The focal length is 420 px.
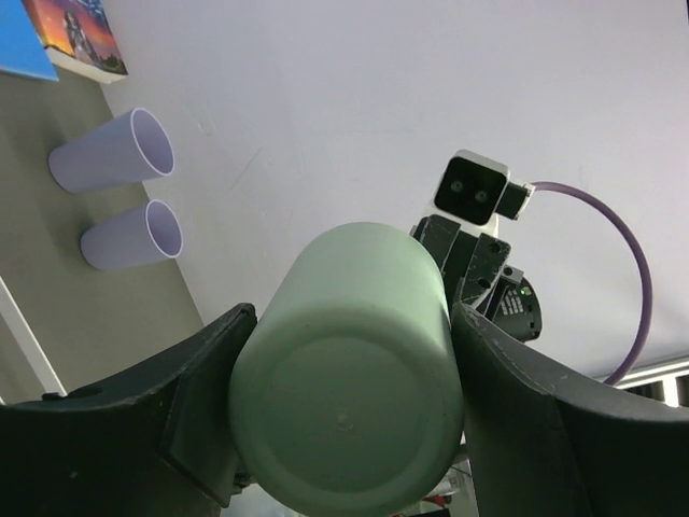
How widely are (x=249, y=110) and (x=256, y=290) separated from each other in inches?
12.87

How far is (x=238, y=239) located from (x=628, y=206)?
27.95 inches

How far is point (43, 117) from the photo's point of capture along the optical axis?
1.732 feet

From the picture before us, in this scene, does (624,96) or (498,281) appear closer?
(498,281)

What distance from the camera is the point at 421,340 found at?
0.306 ft

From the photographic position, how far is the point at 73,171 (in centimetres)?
51.5

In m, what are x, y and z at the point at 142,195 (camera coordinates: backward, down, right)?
(-0.700, -0.107, -0.347)

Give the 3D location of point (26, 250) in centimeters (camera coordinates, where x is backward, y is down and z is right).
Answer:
(-45.1, -1.0, -35.1)

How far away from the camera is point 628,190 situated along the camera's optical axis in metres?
0.74

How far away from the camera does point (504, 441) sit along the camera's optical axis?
86mm

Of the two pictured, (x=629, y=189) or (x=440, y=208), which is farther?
(x=629, y=189)

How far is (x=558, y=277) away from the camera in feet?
2.58

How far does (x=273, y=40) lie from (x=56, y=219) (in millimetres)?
432

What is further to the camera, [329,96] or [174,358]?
[329,96]

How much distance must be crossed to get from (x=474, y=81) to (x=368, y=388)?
719mm

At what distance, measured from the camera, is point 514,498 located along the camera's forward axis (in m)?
0.08

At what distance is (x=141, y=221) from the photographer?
0.51 meters

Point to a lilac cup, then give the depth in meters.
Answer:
(113, 151), 0.497 meters
